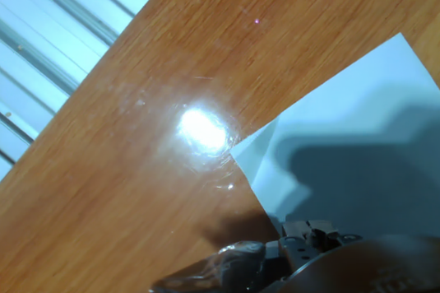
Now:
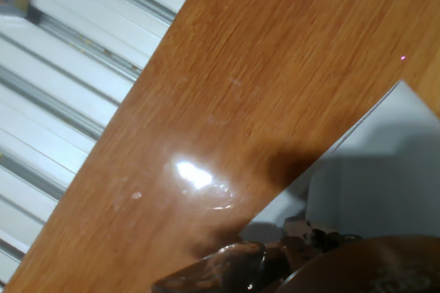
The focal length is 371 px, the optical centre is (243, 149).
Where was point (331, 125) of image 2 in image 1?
[328, 66]
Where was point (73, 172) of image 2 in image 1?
[85, 72]
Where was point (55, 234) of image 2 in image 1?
[62, 125]
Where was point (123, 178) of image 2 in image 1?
[130, 84]
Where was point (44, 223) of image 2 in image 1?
[53, 114]
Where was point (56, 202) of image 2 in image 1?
[66, 96]
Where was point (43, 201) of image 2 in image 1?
[54, 94]
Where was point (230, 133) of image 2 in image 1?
[233, 59]
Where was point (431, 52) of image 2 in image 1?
[433, 11]
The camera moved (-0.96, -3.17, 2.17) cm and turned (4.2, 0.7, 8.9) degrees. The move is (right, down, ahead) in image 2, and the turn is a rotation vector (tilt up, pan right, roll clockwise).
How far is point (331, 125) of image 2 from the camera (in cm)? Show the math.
Same point in image 1: (328, 66)
Lens distortion: small
Corrected for the turn = (328, 66) rotated by (-4.2, -0.7, -8.9) degrees = (311, 83)
Parallax in y = 83 - 125 = -42 px
Pixels from centre = 83 - 149 = -66 px
Depth = (focal length × move down - pixels from centre × move ahead) / parallax = (371 × (-3.17) - (-66) × 2.17) / (-42) = (-1176.07 - (-143.22)) / (-42) = -1032.85 / (-42) = 24.6 cm
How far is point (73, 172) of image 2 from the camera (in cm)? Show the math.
Same point in image 1: (85, 72)
Lens distortion: small
Corrected for the turn = (85, 72) rotated by (-4.2, -0.7, -8.9) degrees = (73, 125)
Parallax in y = 125 - 172 = -47 px
Pixels from centre = 125 - 149 = -24 px
Depth = (focal length × move down - pixels from centre × move ahead) / parallax = (371 × (-3.17) - (-24) × 2.17) / (-47) = (-1176.07 - (-52.08)) / (-47) = -1123.99 / (-47) = 23.9 cm
